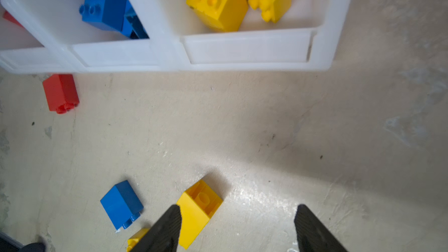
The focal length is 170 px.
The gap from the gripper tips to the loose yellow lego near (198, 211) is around 0.064 m.
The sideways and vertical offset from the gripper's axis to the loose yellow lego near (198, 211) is 0.032 m left and 0.043 m down.
